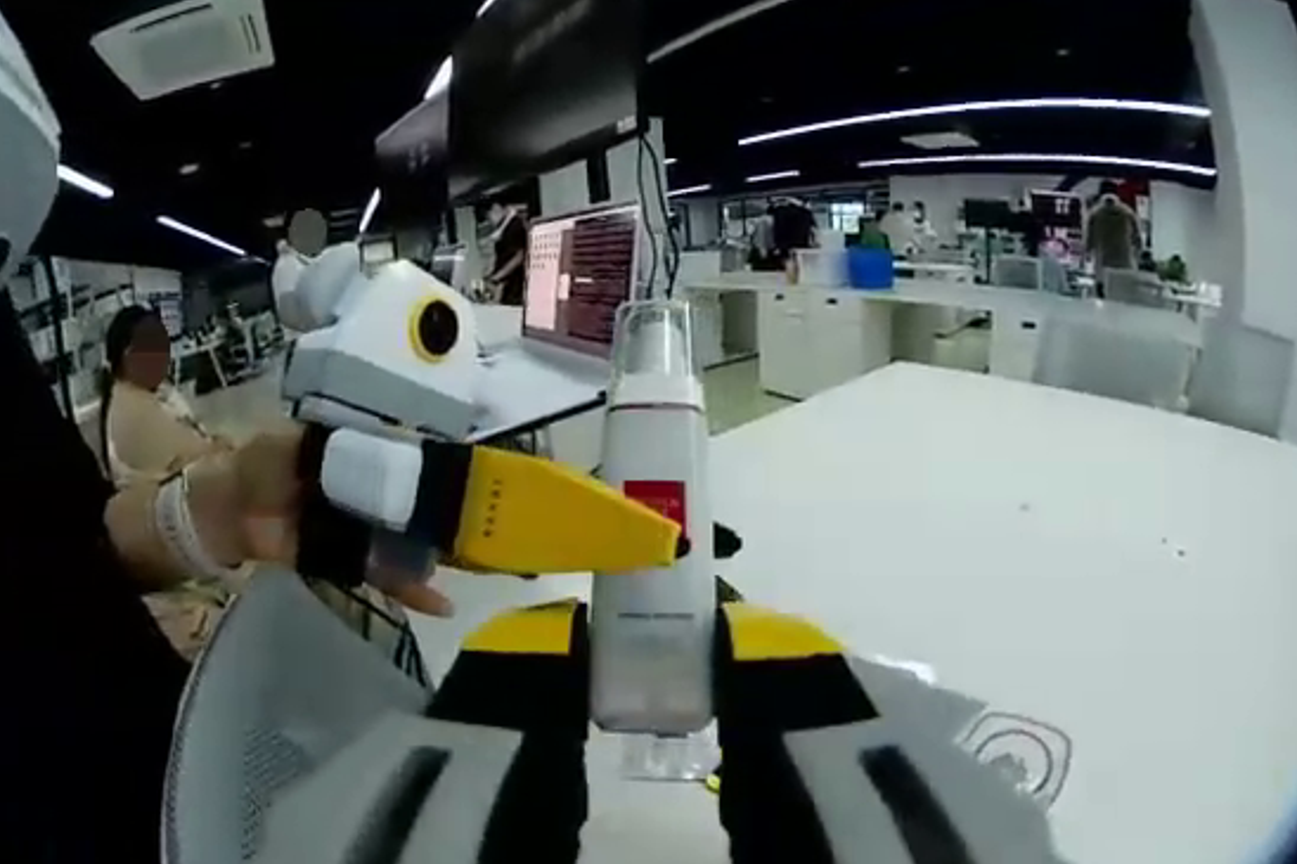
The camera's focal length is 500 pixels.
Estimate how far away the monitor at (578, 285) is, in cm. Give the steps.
Real span ≈ 21.0 cm
Endpoints: (574, 349), (584, 212)
Apparent span = sqrt((584 - 574)^2 + (349 - 212)^2) = 137 px
Depth = focal length * real span / apparent span = 500 * 21.0 / 137 = 76.6 cm
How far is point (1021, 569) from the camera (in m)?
0.363
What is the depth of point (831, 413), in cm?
84.4
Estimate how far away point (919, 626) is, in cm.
33.4
